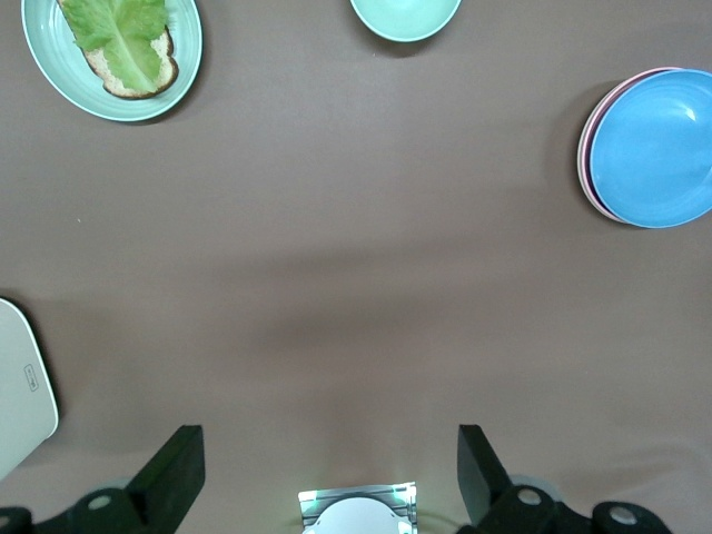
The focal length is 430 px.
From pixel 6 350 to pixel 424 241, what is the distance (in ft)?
1.877

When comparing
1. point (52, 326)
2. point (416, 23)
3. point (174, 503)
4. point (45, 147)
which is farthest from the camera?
point (52, 326)

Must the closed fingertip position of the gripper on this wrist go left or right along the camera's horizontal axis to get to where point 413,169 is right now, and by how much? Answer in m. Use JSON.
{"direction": "right", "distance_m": 0.083}

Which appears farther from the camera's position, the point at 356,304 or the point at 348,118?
the point at 356,304

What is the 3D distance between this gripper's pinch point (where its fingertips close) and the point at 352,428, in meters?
0.552

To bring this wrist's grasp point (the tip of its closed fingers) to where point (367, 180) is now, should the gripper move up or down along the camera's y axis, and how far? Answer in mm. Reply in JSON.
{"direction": "up", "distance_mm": 185}

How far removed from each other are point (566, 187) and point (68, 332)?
29.07 inches

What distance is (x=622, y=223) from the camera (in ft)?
2.017

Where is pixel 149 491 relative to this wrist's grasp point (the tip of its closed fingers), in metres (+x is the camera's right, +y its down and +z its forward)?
(-0.046, -0.004, -0.050)

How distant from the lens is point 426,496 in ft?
2.386

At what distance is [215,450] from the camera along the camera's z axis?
0.682 meters

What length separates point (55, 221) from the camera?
1.887 feet

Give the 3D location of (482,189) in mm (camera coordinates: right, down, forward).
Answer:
(169, -113, 592)

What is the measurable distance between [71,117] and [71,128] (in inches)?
0.54

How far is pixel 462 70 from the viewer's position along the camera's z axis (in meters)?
0.549

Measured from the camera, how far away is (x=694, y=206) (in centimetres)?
59.1

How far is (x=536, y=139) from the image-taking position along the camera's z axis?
0.578 m

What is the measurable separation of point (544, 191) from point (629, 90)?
0.155 m

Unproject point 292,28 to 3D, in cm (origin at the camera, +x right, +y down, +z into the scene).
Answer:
(-8.3, -30.0, 52.7)

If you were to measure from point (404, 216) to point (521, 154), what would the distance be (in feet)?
0.585

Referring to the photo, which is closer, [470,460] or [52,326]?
[470,460]

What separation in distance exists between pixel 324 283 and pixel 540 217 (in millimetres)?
319

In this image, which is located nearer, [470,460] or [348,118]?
[470,460]

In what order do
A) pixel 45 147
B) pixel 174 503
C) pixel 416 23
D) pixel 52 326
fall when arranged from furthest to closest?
pixel 52 326, pixel 45 147, pixel 416 23, pixel 174 503

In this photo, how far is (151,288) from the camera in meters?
0.607

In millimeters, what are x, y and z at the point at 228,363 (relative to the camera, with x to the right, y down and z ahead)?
(-195, 136, 642)

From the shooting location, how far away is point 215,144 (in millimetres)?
559
